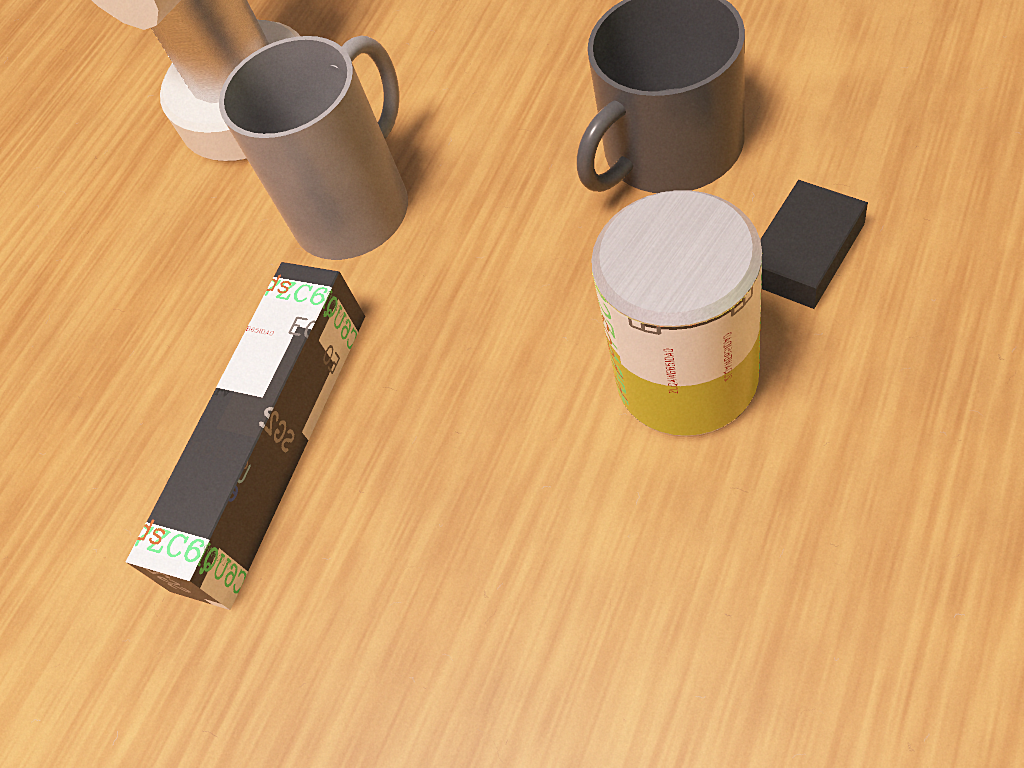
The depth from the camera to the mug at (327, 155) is 55 centimeters.
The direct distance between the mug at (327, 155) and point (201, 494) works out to 19 centimeters.
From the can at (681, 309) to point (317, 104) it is 30 centimeters.
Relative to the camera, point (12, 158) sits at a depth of 73 centimeters.
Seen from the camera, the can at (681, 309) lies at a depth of 42 centimeters.
